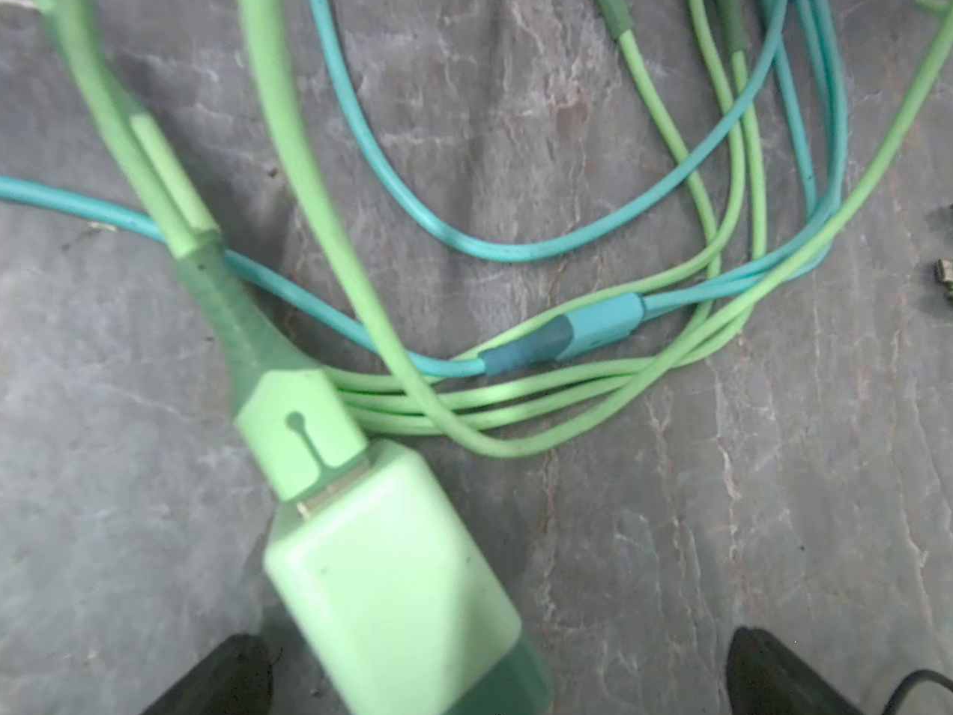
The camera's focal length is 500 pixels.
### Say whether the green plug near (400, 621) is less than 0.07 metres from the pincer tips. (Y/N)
Y

